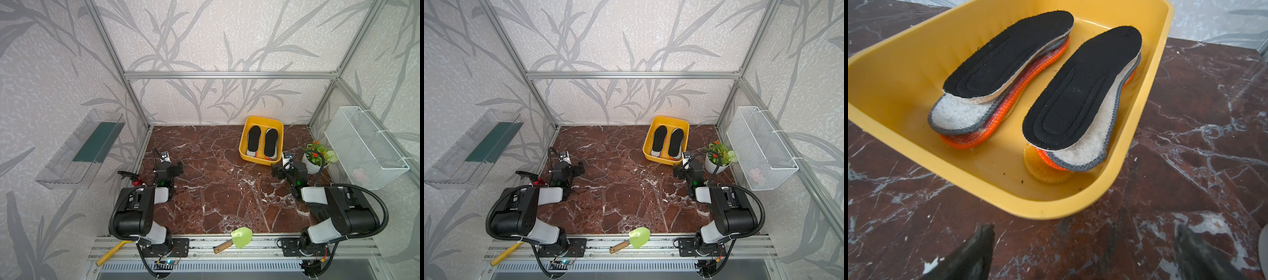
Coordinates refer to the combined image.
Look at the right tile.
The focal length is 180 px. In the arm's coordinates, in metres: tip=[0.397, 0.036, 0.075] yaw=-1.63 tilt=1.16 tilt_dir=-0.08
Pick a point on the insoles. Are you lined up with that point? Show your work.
Insoles: pixel (1081, 88)
Going straight down, the gripper lands at: (1079, 252)
Error right in the picture ≈ -0.001 m
Error up in the picture ≈ 0.140 m
Picture right, in the arm's axes = (cos(yaw), sin(yaw)) = (cos(-1.63), sin(-1.63)) = (-0.059, -0.998)
Picture up, in the arm's axes = (-sin(yaw), cos(yaw)) = (0.998, -0.059)
Move = error right × picture right + error up × picture up = -0.001 × (-0.059, -0.998) + 0.140 × (0.998, -0.059) = (0.140, -0.007) m
Target = tip + move = (0.397, 0.036) + (0.140, -0.007) = (0.537, 0.029) m
Length of the move = √(0.140² + (-0.007)²) = 0.140 m
Lined up (within 0.02 m)? 0.140 ≥ 0.02, so no
